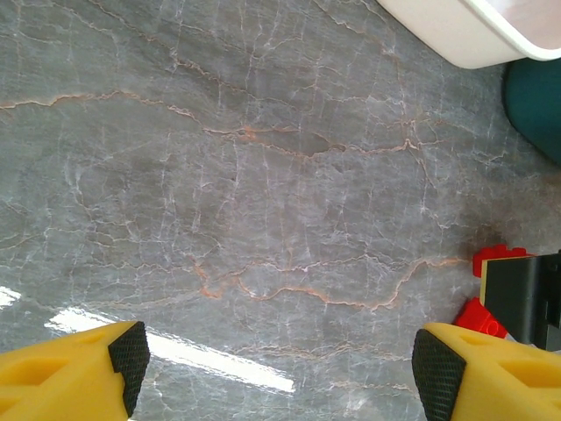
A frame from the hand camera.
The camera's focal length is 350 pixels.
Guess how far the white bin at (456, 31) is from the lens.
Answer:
That's 21.8 cm.
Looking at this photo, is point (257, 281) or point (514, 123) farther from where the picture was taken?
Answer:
Point (514, 123) is deeper.
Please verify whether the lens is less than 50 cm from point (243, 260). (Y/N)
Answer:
Y.
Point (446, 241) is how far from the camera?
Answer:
28.1 cm, roughly.
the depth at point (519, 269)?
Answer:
22.0 cm or so.
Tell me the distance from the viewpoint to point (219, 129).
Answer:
Somewhere near 20.8 cm.
